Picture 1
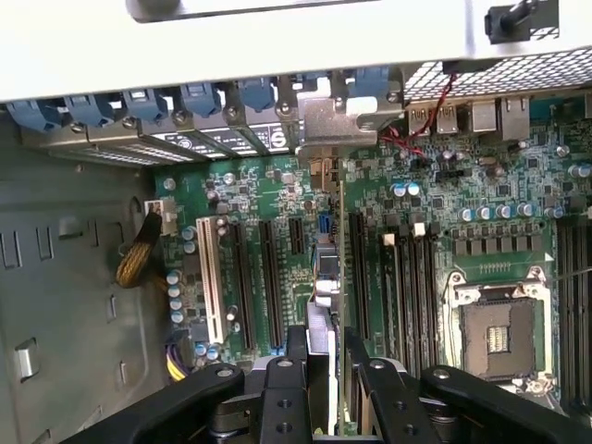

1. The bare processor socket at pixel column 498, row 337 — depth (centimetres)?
25.6
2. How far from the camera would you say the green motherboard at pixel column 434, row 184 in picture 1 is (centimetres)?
24.8
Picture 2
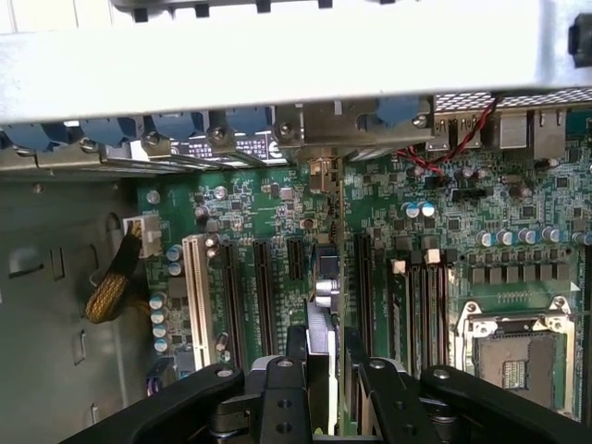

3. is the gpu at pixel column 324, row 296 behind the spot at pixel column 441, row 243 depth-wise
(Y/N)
N
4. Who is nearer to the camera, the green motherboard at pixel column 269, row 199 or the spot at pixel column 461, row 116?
spot at pixel column 461, row 116
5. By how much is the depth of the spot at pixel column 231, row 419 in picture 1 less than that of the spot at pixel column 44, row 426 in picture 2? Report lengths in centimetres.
5.2
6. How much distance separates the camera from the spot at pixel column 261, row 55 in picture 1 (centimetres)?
9.7
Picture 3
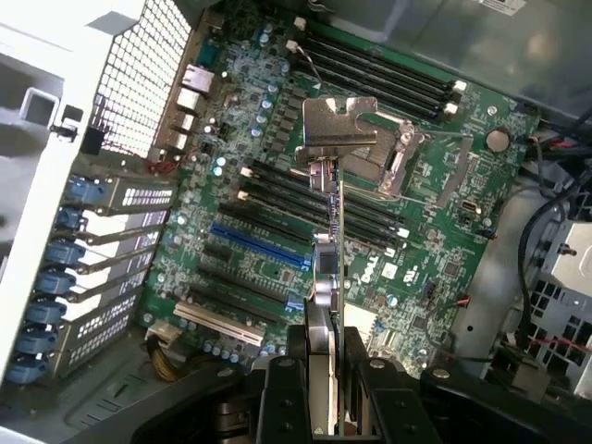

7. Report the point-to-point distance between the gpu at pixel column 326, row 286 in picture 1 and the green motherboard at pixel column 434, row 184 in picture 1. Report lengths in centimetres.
14.3
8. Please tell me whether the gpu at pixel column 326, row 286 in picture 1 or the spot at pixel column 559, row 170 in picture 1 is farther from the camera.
spot at pixel column 559, row 170 in picture 1
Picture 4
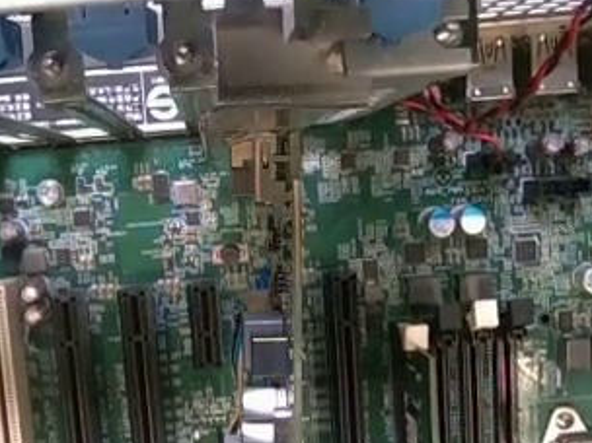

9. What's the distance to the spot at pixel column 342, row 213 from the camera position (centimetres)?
23.4
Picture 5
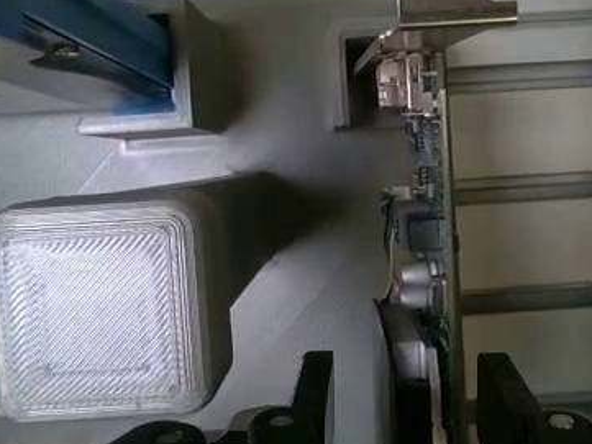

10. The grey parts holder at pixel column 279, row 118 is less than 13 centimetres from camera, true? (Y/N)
N
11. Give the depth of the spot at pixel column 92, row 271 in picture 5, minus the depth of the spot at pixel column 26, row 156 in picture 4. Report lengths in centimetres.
-13.8
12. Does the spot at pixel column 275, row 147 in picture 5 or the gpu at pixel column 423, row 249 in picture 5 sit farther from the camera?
spot at pixel column 275, row 147 in picture 5
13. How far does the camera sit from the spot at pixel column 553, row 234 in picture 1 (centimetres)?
25.0
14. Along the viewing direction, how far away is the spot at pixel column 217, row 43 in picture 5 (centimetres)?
20.9
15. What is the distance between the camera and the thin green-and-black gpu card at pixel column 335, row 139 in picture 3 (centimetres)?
12.9
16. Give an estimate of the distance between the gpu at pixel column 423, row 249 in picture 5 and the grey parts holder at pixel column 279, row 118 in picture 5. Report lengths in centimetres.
9.2
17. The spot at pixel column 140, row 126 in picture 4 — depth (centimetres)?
22.5
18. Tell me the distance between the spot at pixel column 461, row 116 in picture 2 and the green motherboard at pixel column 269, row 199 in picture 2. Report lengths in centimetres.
11.6
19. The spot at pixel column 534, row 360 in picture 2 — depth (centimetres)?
23.0
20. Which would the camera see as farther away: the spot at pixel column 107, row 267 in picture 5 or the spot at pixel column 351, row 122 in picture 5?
spot at pixel column 351, row 122 in picture 5
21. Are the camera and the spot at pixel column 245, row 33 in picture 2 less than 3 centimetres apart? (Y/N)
N
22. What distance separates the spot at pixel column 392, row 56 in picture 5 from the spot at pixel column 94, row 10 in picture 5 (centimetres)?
6.4
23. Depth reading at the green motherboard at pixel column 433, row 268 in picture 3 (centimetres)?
33.4
